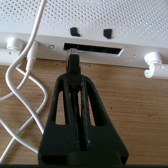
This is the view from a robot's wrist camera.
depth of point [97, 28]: 0.14 meters.
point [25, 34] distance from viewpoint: 0.13 meters.
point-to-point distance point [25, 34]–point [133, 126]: 0.12 meters.
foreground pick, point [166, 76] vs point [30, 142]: Point [30, 142].
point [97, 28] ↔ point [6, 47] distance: 0.09 meters.
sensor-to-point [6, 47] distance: 0.14 meters.
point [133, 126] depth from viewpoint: 0.14 meters.
